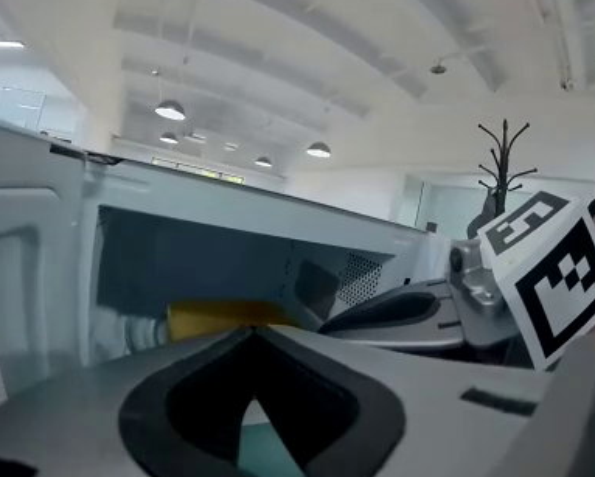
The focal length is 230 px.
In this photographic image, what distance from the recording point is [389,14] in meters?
2.280

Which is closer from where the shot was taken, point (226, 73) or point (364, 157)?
point (226, 73)

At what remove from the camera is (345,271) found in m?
0.325

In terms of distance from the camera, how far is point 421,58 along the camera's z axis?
2.966 m

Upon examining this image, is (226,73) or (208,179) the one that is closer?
(208,179)

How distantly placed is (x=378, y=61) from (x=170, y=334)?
4527 millimetres

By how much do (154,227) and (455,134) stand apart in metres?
5.218

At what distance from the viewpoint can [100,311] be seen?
0.216 m

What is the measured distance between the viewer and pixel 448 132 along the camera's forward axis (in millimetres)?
4020

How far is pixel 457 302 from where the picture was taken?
15.2 cm

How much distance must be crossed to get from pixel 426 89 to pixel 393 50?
118.5cm

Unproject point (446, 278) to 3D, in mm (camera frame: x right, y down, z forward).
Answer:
(124, 35, 187)

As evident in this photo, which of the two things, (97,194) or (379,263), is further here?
(379,263)

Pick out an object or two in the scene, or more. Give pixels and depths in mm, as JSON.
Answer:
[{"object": "container", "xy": [213, 319], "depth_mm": 303}]

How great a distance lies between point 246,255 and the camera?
444 mm

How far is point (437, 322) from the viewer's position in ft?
0.476

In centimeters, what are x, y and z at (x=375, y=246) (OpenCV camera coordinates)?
(7.8, 0.8, 23.7)

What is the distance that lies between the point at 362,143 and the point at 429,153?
4.940 ft
